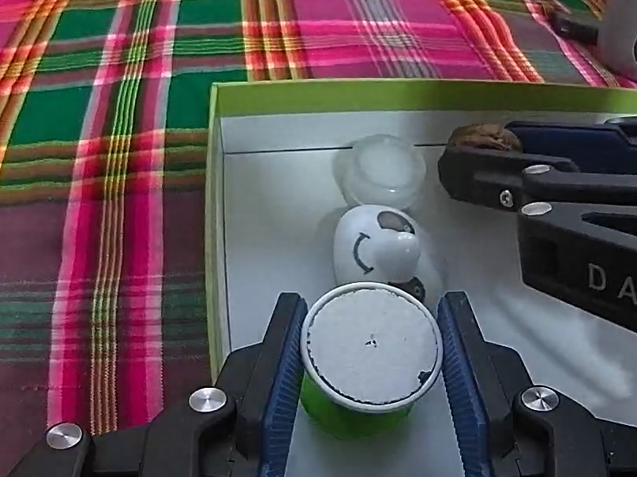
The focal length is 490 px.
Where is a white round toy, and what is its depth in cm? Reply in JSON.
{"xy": [376, 245], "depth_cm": 13.9}
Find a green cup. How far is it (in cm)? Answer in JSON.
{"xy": [363, 369], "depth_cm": 10.3}
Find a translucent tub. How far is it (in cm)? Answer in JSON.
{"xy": [380, 166], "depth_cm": 16.5}
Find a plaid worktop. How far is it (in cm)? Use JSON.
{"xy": [1, 199], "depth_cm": 15.0}
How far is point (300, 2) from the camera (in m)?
0.265
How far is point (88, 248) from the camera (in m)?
0.147
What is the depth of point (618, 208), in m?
0.093
